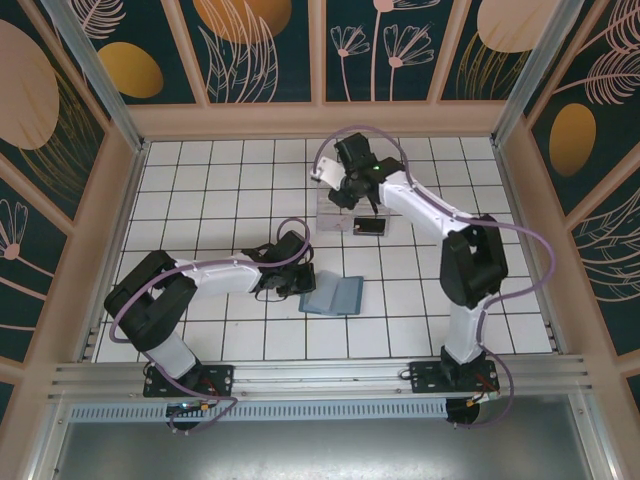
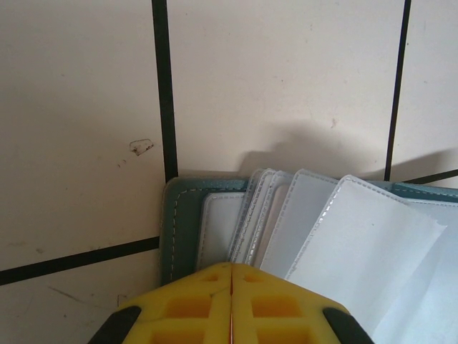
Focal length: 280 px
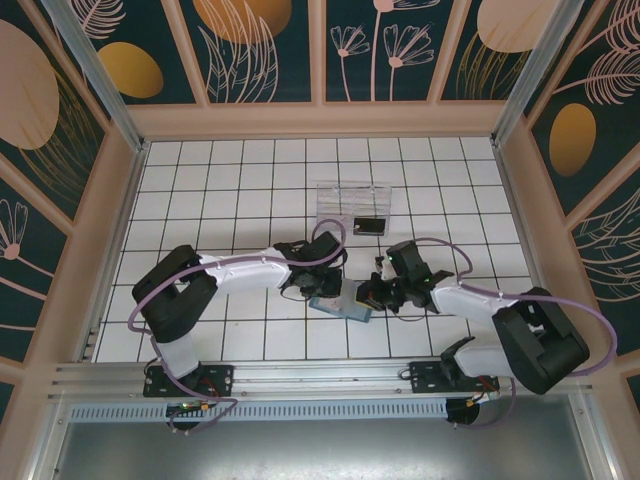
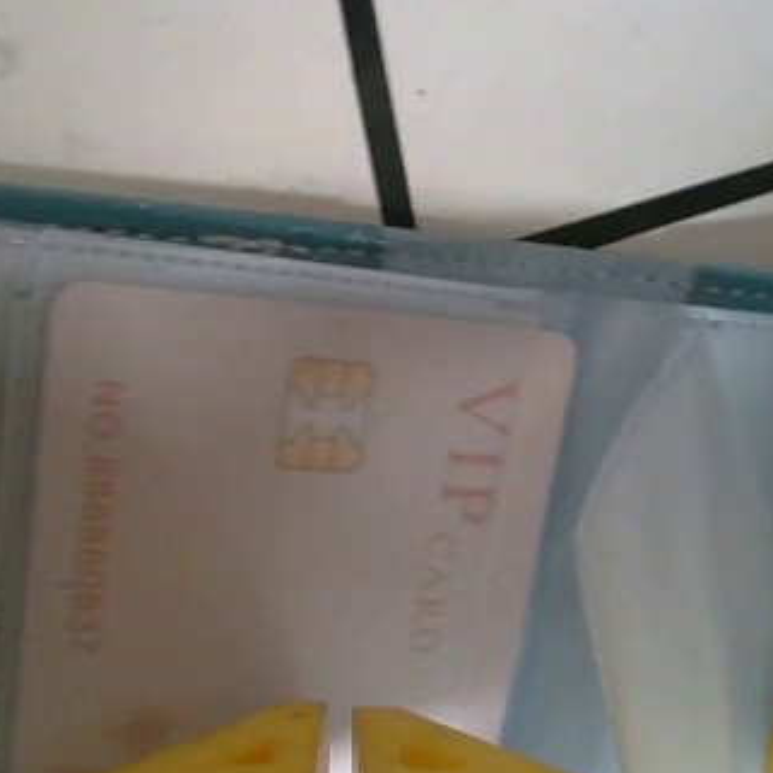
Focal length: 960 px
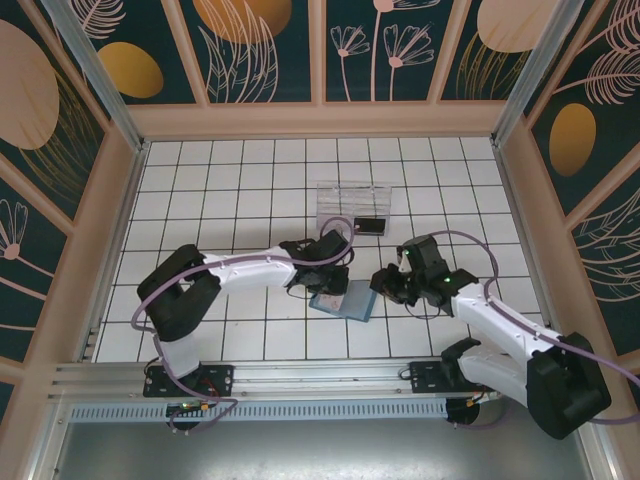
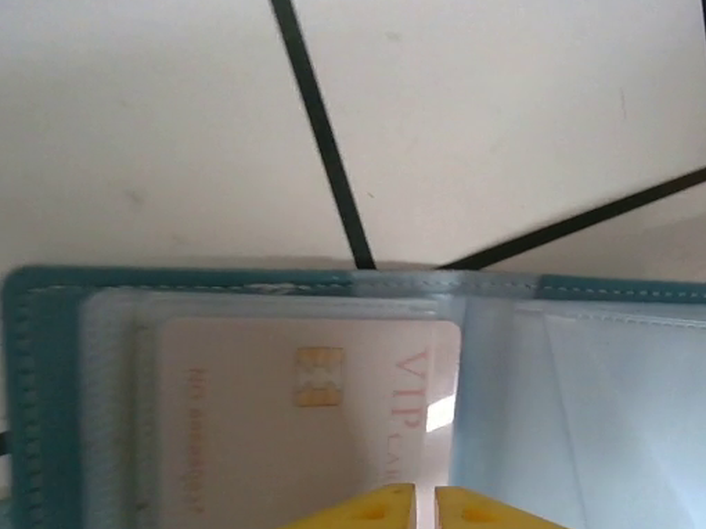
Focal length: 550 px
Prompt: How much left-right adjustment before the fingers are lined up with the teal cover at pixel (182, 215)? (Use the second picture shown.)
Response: 1.5 centimetres to the left

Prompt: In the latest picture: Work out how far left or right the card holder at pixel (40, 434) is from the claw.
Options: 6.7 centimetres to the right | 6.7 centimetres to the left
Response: 6.7 centimetres to the left

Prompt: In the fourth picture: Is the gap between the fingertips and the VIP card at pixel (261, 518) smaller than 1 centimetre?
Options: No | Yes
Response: No

